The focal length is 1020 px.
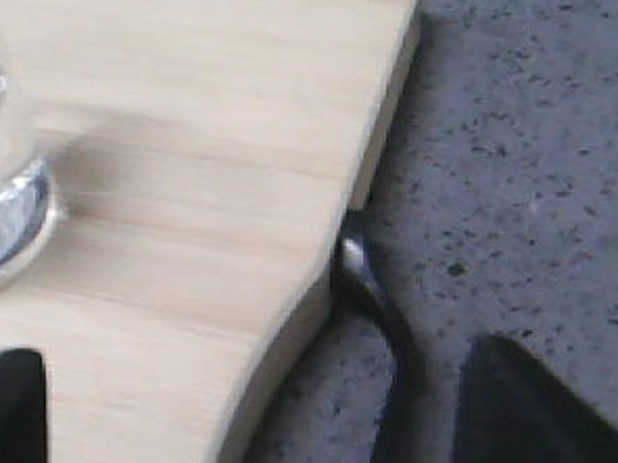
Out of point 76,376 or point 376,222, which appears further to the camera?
point 376,222

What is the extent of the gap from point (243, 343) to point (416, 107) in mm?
89

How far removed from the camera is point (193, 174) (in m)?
0.205

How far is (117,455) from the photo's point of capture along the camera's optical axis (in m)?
0.164

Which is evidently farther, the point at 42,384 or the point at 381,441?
the point at 381,441

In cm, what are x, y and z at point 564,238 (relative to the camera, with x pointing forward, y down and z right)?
(21.2, 0.1, 5.2)

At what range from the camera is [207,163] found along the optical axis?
0.206m

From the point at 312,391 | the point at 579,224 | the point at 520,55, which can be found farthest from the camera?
the point at 520,55

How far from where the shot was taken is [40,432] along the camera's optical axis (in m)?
0.105

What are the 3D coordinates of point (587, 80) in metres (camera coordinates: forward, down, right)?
(0.244, -0.036, 0.066)

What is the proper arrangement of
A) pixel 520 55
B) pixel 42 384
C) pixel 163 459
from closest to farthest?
pixel 42 384 < pixel 163 459 < pixel 520 55

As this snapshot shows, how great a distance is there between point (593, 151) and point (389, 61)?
0.049 metres

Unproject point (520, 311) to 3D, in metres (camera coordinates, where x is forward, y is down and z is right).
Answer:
(0.200, 0.015, 0.040)

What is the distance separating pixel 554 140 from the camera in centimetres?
23.1

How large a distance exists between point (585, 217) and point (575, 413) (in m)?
0.123

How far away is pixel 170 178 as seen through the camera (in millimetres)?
204

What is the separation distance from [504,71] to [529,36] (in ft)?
0.052

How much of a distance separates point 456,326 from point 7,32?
0.128 metres

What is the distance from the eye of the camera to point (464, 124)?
0.237m

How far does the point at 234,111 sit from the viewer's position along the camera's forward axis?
0.710 ft

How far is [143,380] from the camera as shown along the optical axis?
0.566 ft
